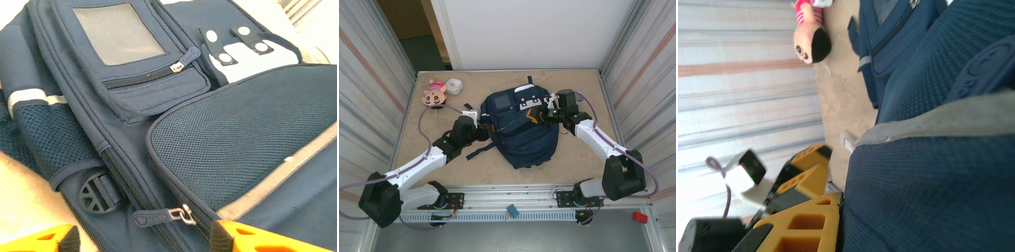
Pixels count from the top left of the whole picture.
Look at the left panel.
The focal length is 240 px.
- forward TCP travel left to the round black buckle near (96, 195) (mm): 80
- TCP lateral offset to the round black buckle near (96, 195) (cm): left: 3.6
